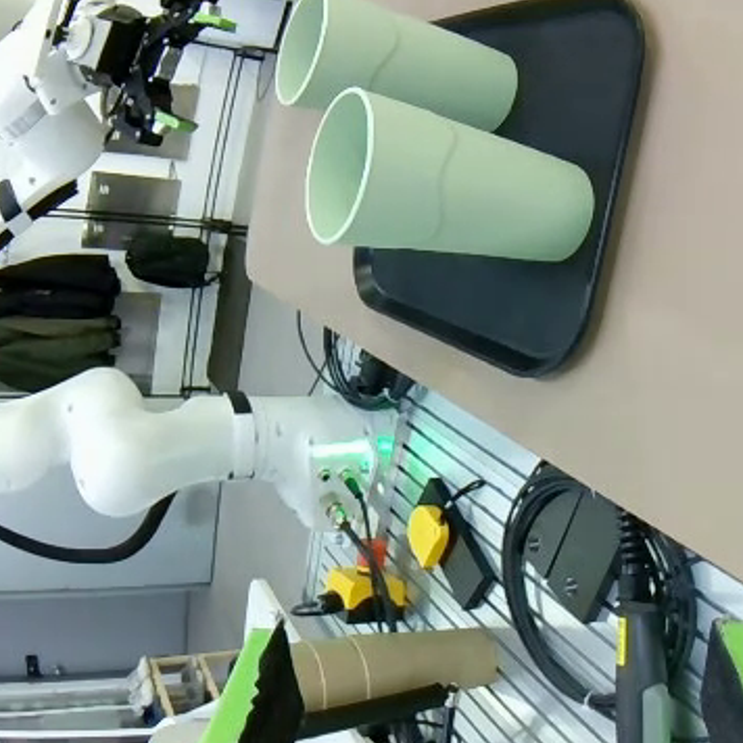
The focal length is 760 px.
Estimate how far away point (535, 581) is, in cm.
72.7
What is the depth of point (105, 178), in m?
3.597
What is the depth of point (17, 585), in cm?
393.6
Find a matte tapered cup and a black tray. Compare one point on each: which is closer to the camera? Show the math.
Matte tapered cup: pixel (401, 176), depth ≈ 36.6 cm
Black tray: pixel (516, 316), depth ≈ 52.1 cm
Depths: 36.6 < 52.1
Closer to the camera: matte tapered cup
